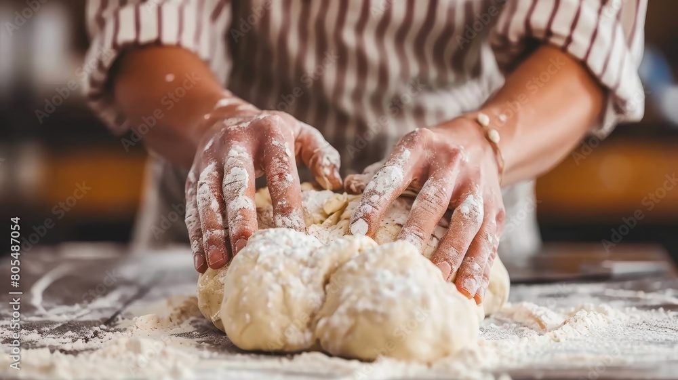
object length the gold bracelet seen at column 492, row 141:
0.072 m
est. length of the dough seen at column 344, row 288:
0.251 m
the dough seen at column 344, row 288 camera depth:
0.786 m
